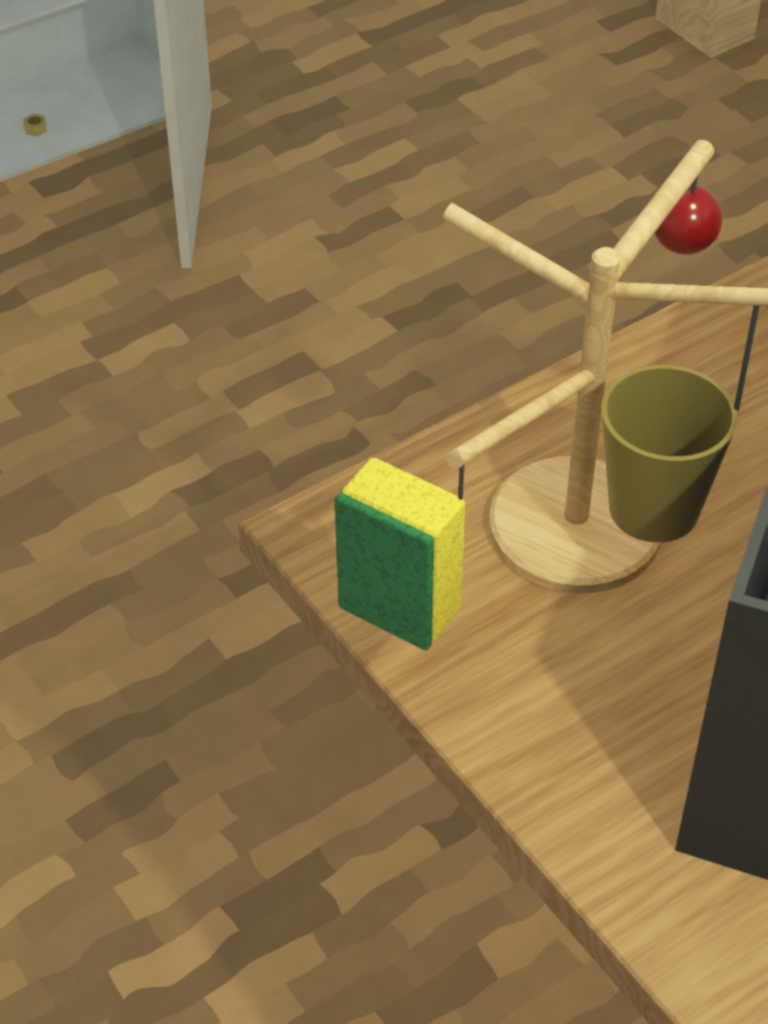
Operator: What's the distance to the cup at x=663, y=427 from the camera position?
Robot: 110.7 cm
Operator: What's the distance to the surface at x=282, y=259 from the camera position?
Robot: 269.1 cm
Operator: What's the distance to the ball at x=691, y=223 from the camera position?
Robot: 112.9 cm
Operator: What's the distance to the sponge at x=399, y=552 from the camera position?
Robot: 98.7 cm
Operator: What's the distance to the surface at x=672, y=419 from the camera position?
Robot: 110.2 cm
